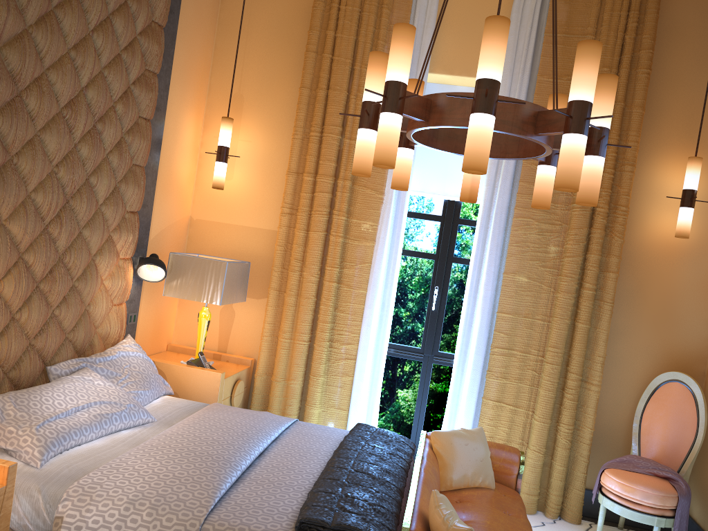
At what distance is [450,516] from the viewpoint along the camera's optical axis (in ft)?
7.84

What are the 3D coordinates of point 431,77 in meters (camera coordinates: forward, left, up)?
(4.61, -0.58, 1.51)

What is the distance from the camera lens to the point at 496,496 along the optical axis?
3346 millimetres

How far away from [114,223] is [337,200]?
60.9 inches

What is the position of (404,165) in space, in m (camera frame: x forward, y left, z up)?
(2.96, -0.25, 0.54)

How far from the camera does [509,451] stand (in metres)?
3.60

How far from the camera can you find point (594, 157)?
2.50 m

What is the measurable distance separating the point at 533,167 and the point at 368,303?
4.92ft

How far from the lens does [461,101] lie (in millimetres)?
2333

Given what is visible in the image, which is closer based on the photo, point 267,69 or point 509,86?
point 509,86

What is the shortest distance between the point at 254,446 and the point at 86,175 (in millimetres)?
1702

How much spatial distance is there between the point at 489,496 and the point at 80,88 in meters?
3.05

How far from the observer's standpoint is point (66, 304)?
3.30m

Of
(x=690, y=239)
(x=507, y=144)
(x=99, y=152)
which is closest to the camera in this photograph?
(x=507, y=144)

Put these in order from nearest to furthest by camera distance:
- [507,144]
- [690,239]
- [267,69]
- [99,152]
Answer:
[507,144], [99,152], [690,239], [267,69]

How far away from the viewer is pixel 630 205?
4300mm

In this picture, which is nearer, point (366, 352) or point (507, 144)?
point (507, 144)

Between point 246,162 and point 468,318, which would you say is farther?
point 246,162

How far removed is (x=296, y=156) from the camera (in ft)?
14.7

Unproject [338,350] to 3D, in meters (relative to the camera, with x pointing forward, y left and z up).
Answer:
(4.51, 0.11, -0.53)

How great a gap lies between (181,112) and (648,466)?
3.96m

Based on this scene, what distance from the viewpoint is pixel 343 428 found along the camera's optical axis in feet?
14.8

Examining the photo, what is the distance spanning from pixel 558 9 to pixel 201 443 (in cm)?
362
